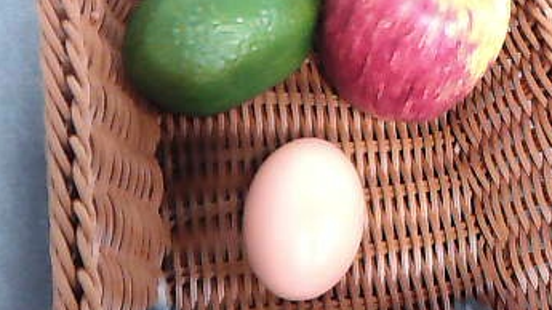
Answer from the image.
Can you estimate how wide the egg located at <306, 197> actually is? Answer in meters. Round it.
About 0.04 meters, judging by the image.

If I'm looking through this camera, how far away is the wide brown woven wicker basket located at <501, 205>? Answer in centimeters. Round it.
About 30 centimeters.

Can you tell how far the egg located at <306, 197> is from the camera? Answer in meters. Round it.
Maybe 0.25 meters.

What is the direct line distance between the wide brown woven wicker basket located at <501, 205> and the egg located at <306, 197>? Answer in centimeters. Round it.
About 9 centimeters, straight-line.

